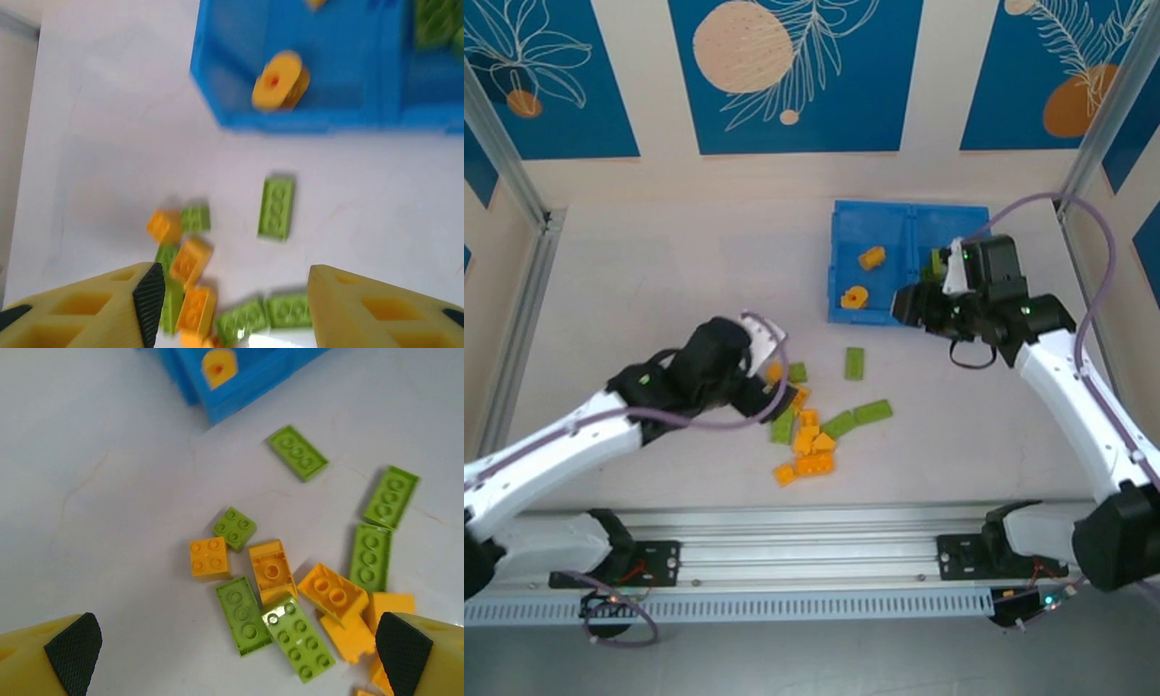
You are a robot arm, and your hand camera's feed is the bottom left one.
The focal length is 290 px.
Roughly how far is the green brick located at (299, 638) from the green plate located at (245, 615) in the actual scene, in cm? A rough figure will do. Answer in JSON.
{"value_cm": 5}

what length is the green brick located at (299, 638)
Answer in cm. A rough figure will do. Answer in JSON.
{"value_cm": 7}

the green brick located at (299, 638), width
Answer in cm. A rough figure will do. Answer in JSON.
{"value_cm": 3}

